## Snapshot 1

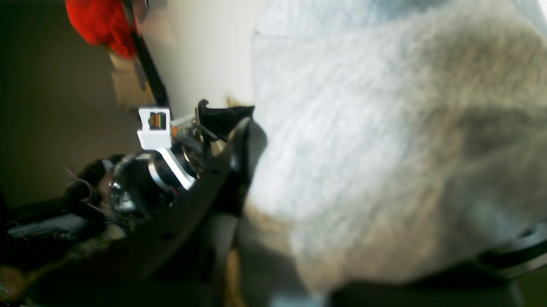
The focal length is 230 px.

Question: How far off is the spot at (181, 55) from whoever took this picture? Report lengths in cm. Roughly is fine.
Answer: 59 cm

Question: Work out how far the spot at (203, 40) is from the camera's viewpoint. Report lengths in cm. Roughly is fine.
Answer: 44 cm

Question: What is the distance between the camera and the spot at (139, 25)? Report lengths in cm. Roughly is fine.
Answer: 107 cm

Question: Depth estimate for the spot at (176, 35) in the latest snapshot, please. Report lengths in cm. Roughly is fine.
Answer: 59 cm

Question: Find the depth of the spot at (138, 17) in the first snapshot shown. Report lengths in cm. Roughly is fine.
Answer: 103 cm

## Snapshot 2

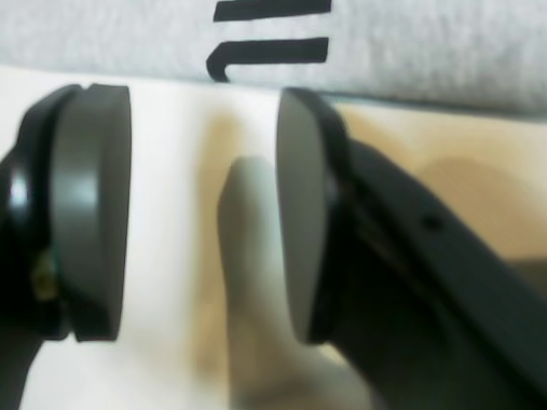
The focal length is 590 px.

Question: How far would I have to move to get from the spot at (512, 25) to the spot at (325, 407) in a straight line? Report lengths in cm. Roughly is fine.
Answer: 10 cm

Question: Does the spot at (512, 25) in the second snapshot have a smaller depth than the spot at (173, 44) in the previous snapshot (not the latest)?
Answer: Yep

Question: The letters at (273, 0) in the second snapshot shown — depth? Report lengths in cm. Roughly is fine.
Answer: 15 cm

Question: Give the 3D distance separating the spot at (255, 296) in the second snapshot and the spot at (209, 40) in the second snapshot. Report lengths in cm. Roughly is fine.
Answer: 7 cm

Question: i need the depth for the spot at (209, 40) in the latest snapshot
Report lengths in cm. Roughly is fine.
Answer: 17 cm

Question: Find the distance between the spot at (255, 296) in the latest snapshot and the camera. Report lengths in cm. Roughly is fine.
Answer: 17 cm

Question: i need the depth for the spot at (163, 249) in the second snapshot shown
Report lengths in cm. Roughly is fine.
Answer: 19 cm

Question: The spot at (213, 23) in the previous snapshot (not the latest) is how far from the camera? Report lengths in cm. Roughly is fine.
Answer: 39 cm

